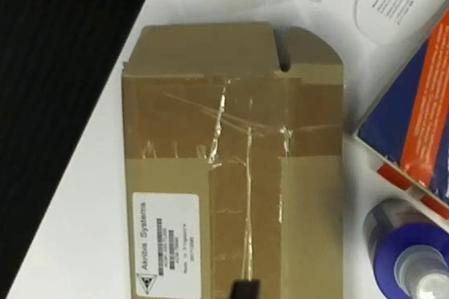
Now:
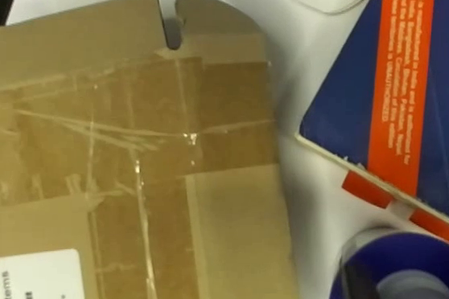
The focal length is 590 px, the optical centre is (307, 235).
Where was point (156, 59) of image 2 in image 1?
[272, 76]
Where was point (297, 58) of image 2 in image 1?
[354, 72]
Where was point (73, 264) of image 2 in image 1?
[194, 204]
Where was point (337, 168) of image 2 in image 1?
[378, 160]
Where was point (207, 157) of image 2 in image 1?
[297, 146]
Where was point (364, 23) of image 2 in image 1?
[411, 67]
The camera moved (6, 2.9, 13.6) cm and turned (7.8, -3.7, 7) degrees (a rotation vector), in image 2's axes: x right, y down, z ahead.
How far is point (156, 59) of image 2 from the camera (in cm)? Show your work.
In image 1: (272, 76)
Lens distortion: small
Without the rotation = (272, 76) rotated by (-7.8, 3.7, -7) degrees = (297, 163)
Parallax in x = 297 − 156 = 141 px
Pixels from centre = 297 − 307 = -10 px
Depth = (focal length × move right − pixels from centre × move ahead) / parallax = (590 × 6 − (-10) × 13.6) / 141 = (3540 − (-136)) / 141 = 3676 / 141 = 26.1 cm
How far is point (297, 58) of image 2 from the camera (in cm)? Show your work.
In image 1: (354, 72)
Lens distortion: small
Without the rotation = (354, 72) rotated by (-7.8, 3.7, -7) degrees = (376, 148)
Parallax in y = 148 − 58 = 90 px
Pixels from centre = 148 − 235 = -87 px
Depth = (focal length × move down − pixels from centre × move ahead) / parallax = (590 × 2.9 − (-87) × 13.6) / 90 = (1711 − (-1183.2)) / 90 = 2894.2 / 90 = 32.2 cm
